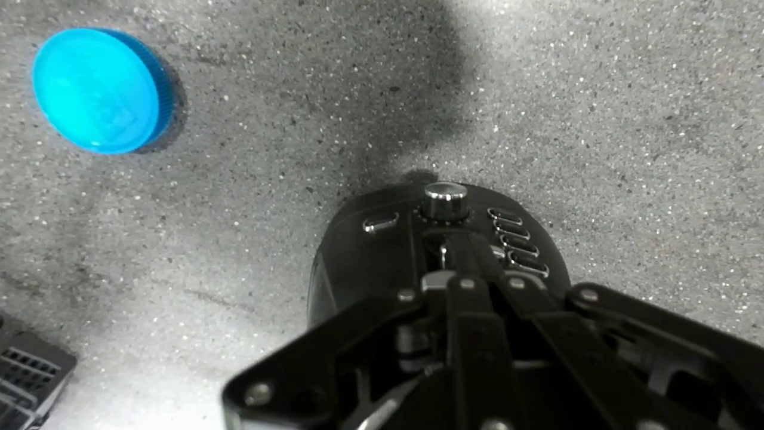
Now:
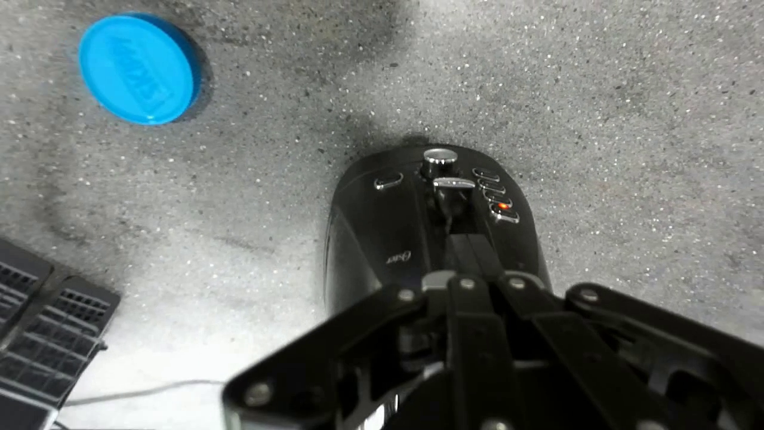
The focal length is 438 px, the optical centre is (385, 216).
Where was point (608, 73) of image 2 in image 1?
[656, 100]
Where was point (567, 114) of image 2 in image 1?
[607, 150]
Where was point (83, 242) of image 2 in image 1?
[37, 292]
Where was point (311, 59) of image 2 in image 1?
[298, 81]
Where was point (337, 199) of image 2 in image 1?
[322, 245]
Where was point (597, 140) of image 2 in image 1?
[645, 182]
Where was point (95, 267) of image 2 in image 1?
[50, 322]
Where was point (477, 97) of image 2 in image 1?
[495, 127]
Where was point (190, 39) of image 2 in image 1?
[161, 58]
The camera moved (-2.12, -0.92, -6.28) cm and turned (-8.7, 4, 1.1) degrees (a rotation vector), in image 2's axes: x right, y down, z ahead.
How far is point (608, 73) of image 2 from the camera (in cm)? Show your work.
Same point in image 1: (656, 100)
Lens distortion: small
Corrected for the turn = (656, 100) rotated by (8.7, -4, -1.1) degrees = (626, 27)
Shift in y = 27 - 73 = -46 px
Pixels from centre = 27 - 216 = -189 px
Depth = (focal length · move down - pixels from centre · move ahead) / shift = (438 · (-0.92) - (-189) · (-6.28)) / (-46) = (-402.96 - 1186.92) / (-46) = -1589.88 / (-46) = 34.6 cm
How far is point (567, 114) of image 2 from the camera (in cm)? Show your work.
Same point in image 1: (607, 150)
Lens distortion: small
Corrected for the turn = (607, 150) rotated by (8.7, -4, -1.1) degrees = (575, 79)
Shift in y = 79 - 114 = -35 px
Pixels from centre = 79 - 216 = -137 px
Depth = (focal length · move down - pixels from centre · move ahead) / shift = (438 · (-0.92) - (-137) · (-6.28)) / (-35) = (-402.96 - 860.36) / (-35) = -1263.32 / (-35) = 36.1 cm
